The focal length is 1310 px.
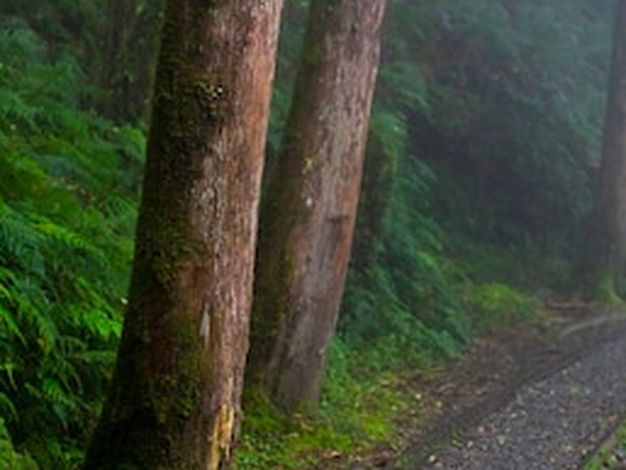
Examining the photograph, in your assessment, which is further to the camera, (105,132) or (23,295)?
(105,132)

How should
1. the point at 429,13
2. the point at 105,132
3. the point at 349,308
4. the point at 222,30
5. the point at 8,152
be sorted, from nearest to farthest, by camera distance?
the point at 222,30 → the point at 8,152 → the point at 105,132 → the point at 349,308 → the point at 429,13

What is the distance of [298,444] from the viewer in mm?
10063

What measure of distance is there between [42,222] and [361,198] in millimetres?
6955

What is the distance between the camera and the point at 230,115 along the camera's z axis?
6990mm

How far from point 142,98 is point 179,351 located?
6304mm

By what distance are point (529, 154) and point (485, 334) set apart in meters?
5.88

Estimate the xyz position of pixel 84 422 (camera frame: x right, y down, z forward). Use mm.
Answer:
(-1490, 1223, 8552)

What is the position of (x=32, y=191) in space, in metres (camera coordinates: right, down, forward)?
(-1.91, -0.30, 9.05)

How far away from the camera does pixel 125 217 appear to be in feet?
33.7

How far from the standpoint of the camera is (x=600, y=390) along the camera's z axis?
13.1m

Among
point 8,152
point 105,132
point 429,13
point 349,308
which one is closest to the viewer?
point 8,152

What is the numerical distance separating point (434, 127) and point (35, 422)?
13348 millimetres

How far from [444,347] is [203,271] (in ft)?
26.9

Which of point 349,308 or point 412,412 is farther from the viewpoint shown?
point 349,308

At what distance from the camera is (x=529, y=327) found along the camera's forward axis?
17.4 m

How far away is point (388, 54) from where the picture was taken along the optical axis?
19.6 meters

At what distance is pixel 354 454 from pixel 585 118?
15212 millimetres

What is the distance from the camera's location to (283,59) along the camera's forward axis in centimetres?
1650

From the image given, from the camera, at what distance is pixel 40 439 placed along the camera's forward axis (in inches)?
319

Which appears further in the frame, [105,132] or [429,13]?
[429,13]

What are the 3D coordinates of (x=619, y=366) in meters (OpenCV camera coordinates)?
(3.44, 1.48, 14.54)

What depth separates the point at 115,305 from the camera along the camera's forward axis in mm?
9221
